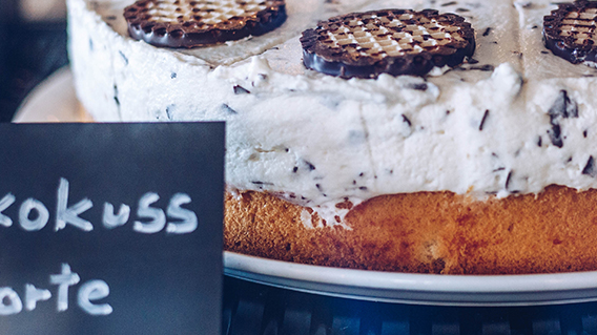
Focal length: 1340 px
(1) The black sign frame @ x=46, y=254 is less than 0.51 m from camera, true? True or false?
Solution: true
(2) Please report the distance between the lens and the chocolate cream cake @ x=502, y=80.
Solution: about 0.397 m
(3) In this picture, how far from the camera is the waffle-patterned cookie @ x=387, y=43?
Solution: about 0.415 m
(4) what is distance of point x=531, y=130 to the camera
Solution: about 0.401 m
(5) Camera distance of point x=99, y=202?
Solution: about 0.378 m
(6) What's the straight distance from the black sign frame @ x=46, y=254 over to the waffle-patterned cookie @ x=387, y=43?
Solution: about 0.119 m
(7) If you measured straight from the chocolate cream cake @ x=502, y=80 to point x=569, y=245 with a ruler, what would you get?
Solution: about 0.063 m
